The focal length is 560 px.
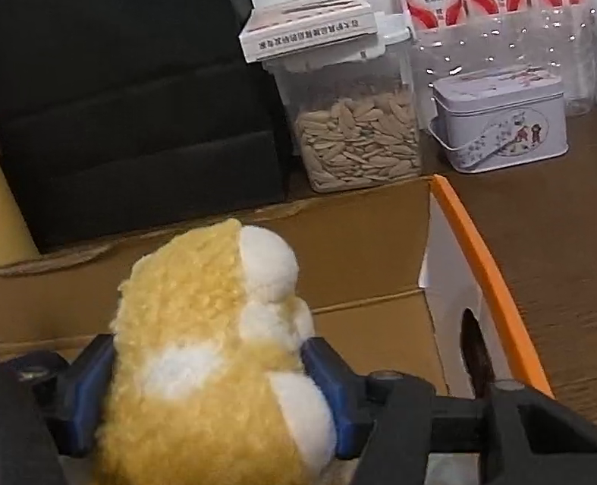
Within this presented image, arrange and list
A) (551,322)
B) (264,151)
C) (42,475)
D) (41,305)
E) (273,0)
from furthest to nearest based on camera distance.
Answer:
(273,0) → (264,151) → (41,305) → (551,322) → (42,475)

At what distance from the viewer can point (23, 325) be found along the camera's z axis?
0.338 m

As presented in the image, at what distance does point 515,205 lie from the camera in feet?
1.257

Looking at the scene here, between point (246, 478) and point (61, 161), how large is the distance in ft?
1.482

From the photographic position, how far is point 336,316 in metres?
0.317

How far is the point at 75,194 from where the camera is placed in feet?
1.604

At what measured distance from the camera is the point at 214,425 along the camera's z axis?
3.74 inches

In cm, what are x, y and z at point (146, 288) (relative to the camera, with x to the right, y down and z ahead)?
(-3.4, 1.0, 12.4)

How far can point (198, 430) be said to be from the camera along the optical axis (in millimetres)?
94

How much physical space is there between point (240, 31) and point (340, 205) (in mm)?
198

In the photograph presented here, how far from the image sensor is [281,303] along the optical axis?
12.3cm

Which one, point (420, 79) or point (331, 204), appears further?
point (420, 79)

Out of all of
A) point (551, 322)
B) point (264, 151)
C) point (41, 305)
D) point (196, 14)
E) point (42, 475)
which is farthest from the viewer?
point (264, 151)

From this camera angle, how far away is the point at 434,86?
18.02 inches

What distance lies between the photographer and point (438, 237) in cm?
27.9

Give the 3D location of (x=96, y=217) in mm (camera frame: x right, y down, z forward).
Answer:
(-186, -22, 498)

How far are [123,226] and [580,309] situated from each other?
0.387m

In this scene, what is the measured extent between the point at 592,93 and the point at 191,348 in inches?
20.49

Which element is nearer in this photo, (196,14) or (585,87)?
(196,14)

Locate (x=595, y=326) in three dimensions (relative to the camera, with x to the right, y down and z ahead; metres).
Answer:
(0.154, 0.044, 0.260)

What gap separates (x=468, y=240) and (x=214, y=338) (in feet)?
0.482

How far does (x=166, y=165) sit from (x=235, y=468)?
0.406m

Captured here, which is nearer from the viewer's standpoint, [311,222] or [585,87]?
[311,222]
